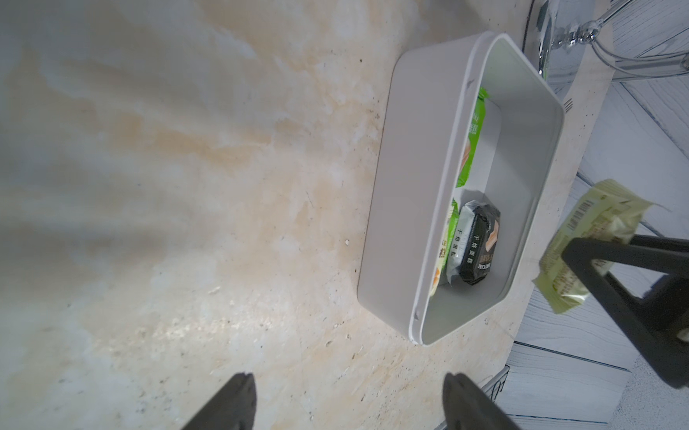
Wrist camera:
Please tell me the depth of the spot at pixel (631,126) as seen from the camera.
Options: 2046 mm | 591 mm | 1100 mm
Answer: 591 mm
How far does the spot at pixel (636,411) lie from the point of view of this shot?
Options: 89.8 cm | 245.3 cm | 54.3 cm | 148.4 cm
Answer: 54.3 cm
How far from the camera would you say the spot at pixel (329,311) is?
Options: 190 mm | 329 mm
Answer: 190 mm
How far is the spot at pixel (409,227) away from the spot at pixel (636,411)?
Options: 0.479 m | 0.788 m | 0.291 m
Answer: 0.788 m
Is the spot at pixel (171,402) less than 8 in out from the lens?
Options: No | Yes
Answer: Yes
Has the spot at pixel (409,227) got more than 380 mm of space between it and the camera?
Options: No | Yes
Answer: No
